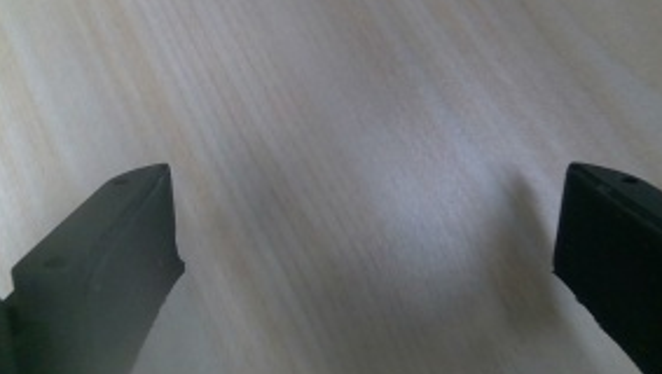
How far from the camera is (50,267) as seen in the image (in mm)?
64

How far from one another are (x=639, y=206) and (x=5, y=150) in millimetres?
130

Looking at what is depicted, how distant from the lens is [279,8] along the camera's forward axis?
0.119 metres

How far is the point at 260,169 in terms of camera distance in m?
0.116

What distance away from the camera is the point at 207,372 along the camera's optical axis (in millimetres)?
113

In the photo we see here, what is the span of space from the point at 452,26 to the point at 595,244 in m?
0.060

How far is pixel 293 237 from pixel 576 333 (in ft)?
0.211

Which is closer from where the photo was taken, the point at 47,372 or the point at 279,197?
the point at 47,372

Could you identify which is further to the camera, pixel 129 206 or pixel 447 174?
pixel 447 174

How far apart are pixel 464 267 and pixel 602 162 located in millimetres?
39

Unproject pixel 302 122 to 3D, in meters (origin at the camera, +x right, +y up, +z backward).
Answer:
(-0.007, 0.015, -0.117)

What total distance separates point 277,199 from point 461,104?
47mm

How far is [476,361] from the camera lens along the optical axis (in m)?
0.112

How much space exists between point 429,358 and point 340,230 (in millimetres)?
34

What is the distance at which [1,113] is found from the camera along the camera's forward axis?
0.389ft

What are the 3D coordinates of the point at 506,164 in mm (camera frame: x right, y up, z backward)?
(39, 5, -115)

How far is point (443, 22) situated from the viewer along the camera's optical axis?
0.118 meters

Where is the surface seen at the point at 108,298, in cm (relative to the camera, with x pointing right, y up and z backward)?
(-3.1, -1.5, -7.0)

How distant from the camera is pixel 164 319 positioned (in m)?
0.114

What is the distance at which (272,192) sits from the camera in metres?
0.116

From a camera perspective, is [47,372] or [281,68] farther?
[281,68]
